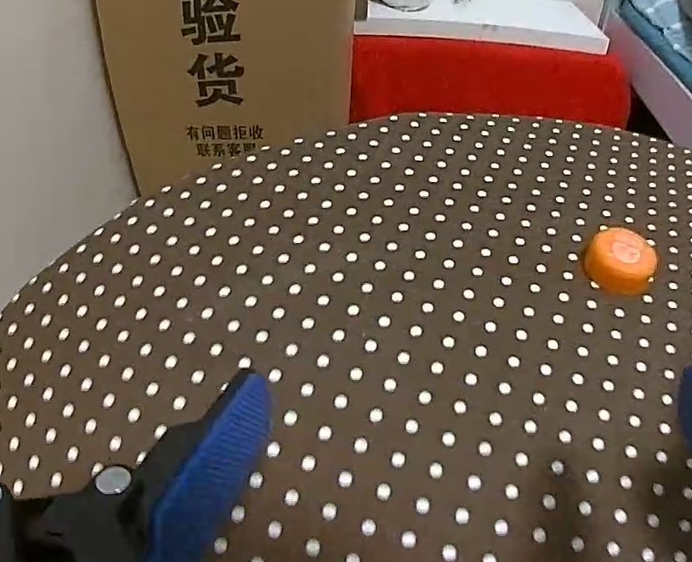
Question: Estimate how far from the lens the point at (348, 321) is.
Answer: about 18.3 centimetres

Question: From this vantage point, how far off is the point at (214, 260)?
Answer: about 20.4 centimetres

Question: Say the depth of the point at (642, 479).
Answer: about 13.7 centimetres

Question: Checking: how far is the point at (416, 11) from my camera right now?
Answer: about 114.9 centimetres

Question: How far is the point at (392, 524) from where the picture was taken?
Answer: about 13.7 centimetres

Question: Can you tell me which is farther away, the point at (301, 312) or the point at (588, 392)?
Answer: the point at (301, 312)

